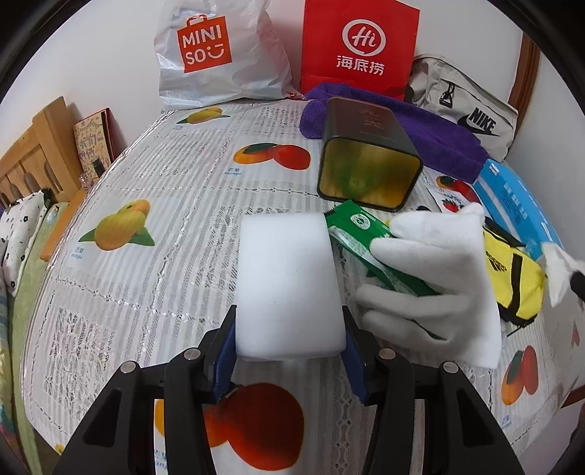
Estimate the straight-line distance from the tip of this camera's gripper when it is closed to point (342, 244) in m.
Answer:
0.060

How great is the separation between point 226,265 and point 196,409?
102 mm

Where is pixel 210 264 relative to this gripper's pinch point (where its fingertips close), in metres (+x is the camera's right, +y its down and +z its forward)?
(-0.052, -0.028, 0.014)

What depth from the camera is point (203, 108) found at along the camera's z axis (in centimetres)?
31.9

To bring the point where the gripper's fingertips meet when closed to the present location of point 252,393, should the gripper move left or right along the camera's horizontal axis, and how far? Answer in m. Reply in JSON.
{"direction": "left", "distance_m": 0.019}

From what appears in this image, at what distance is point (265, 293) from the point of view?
103 millimetres

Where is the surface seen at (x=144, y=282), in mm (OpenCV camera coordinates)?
(-100, 20, 132)

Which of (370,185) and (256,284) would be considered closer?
(256,284)

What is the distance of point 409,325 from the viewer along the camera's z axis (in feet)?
0.359

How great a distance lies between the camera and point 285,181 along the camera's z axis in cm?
20.0

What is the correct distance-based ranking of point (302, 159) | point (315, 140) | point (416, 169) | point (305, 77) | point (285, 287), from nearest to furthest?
point (285, 287), point (416, 169), point (302, 159), point (315, 140), point (305, 77)

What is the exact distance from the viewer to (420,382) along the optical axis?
0.202 ft

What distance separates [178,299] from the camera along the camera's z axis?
0.128 meters

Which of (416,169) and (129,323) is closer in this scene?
(129,323)

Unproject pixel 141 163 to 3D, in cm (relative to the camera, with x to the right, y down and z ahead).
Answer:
(-18.3, -11.3, 21.9)

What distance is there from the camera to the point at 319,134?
247 mm

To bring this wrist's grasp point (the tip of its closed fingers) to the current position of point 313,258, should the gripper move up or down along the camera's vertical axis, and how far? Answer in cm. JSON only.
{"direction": "up", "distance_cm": 3.2}

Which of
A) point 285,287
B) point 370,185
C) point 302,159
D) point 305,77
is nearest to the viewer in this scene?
point 285,287

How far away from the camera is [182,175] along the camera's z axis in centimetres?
20.2

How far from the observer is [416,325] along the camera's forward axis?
107mm

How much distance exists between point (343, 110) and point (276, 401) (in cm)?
22.9

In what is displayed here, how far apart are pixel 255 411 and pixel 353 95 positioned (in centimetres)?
48.6

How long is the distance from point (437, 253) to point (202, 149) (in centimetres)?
25.5

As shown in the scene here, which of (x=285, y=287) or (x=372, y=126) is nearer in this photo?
(x=285, y=287)

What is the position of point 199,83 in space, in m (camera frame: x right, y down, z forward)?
(-0.152, -0.287, 0.276)

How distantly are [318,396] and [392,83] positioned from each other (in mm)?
518

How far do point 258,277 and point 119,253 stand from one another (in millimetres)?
127
